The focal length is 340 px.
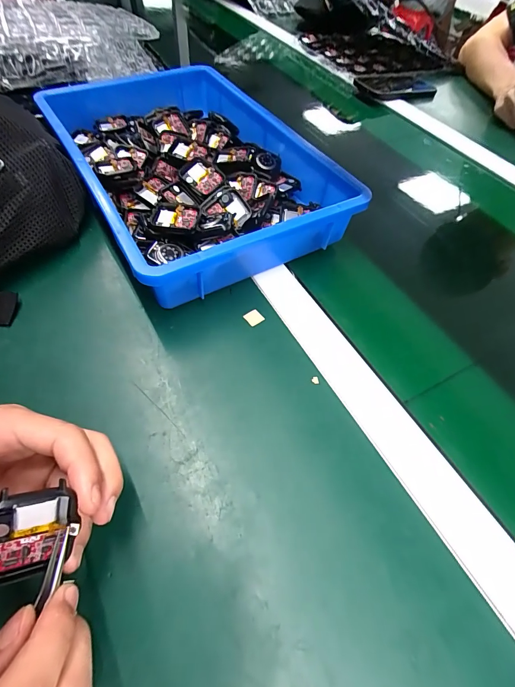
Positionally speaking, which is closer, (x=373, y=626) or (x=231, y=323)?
(x=373, y=626)

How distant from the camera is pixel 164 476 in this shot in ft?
0.798

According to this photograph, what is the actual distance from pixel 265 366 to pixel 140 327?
0.400 ft

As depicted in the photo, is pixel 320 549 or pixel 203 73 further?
pixel 203 73

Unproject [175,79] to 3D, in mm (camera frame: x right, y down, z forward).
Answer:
(-120, -385, 486)

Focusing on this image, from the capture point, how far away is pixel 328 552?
225 mm

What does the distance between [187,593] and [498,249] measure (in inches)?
38.06

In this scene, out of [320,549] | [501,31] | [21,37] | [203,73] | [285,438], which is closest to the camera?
[320,549]

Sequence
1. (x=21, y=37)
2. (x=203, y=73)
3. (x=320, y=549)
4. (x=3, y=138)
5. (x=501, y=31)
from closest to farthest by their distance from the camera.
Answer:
(x=320, y=549) < (x=3, y=138) < (x=21, y=37) < (x=203, y=73) < (x=501, y=31)

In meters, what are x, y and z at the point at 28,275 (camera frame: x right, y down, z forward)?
(-0.222, -0.066, 0.323)

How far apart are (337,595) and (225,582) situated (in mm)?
70

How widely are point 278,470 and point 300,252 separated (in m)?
0.225

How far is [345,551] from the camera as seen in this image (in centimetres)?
22.6

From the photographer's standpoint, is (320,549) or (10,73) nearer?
(320,549)

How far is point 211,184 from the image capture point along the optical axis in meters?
0.361

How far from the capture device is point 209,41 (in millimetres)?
1067

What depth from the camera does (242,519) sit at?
0.757 ft

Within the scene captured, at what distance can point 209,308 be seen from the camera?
0.330m

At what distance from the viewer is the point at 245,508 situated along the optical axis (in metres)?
0.235

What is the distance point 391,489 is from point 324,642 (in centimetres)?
10.3

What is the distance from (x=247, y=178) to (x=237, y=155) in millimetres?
59

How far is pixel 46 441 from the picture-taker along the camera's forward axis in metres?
0.183

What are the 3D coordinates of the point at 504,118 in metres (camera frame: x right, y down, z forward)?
(0.448, -0.408, 0.613)
